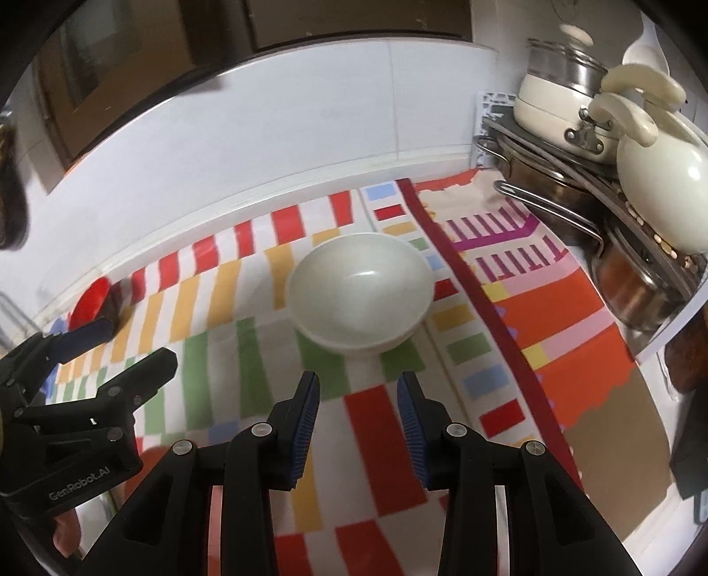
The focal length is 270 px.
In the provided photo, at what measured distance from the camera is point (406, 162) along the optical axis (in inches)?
14.00

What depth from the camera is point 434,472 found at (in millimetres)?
64

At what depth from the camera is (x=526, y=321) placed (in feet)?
0.760

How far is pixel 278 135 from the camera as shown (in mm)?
288

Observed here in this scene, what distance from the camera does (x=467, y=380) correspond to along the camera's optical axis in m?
0.208

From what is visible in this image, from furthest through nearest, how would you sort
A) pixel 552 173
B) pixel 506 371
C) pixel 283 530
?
pixel 552 173, pixel 506 371, pixel 283 530

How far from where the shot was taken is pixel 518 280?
0.262 metres

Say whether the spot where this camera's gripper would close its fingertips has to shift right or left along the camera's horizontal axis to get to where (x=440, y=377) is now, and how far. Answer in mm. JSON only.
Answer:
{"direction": "right", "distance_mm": 67}

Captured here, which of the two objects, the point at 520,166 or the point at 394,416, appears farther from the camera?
the point at 520,166

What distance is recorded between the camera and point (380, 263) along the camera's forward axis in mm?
256

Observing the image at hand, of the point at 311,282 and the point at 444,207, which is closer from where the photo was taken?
the point at 311,282

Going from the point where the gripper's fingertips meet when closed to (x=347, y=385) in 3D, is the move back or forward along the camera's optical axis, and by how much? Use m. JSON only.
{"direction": "forward", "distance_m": 0.090}

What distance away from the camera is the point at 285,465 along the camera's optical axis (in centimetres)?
6.6

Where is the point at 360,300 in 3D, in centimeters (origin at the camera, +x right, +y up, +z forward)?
(0.2, 0.5, 26.7)

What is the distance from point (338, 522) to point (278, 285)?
9.43 inches

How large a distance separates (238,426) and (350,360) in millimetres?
116

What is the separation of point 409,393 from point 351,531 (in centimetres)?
14.2

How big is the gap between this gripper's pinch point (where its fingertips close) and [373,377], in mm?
95

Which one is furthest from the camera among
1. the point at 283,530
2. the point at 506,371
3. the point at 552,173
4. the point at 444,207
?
the point at 444,207

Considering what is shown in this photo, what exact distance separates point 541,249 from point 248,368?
1.190 ft

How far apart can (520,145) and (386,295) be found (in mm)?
255

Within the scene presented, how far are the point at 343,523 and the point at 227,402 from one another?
0.145 m

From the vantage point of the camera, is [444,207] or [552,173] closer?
[552,173]

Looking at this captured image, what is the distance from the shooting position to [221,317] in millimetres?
275

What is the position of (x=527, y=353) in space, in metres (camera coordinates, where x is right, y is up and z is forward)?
(0.155, -0.044, 0.212)

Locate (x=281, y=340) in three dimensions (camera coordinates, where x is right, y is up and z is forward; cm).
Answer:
(-7.3, -3.4, 25.0)

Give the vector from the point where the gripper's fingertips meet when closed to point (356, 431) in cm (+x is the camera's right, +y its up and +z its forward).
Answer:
(-0.2, -6.2, 6.6)
